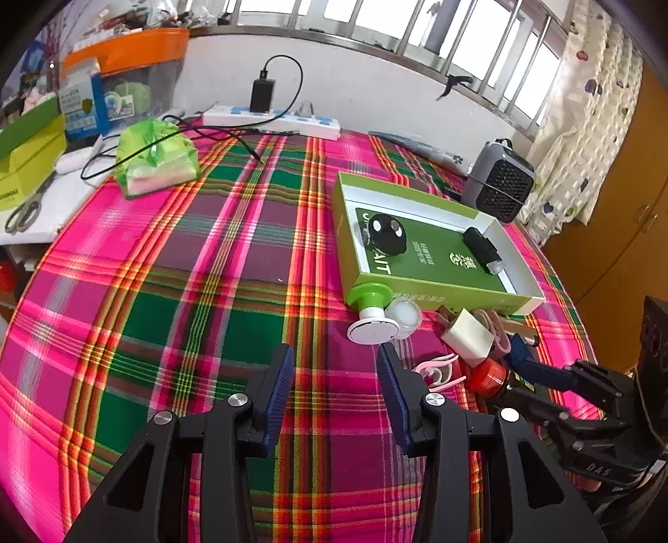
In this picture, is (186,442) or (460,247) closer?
(186,442)

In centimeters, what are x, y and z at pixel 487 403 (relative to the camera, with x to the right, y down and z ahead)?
(11.9, 9.2, 15.7)

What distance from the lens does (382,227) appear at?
9.01 inches

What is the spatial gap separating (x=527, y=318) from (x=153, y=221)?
416mm

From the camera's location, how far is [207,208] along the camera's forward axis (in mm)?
221

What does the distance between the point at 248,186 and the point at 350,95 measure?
0.470 meters

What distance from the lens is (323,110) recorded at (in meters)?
0.544

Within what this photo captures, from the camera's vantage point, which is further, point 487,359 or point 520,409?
point 487,359

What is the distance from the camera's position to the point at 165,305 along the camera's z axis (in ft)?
0.492

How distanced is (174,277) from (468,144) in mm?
836

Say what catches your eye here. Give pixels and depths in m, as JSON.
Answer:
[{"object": "white power strip", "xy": [300, 126], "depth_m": 0.388}, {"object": "bright checked cloth", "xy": [234, 259], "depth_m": 0.191}]

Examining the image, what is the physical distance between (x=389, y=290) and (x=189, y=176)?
23.8 centimetres

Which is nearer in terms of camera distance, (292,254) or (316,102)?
(292,254)

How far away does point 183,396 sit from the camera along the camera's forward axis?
11.9 centimetres

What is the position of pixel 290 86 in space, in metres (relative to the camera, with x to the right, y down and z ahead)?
(-0.104, -0.479, 0.483)

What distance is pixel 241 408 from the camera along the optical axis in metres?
0.072

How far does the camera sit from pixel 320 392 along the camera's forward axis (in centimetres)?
14.5

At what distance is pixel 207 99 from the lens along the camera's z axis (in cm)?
45.9
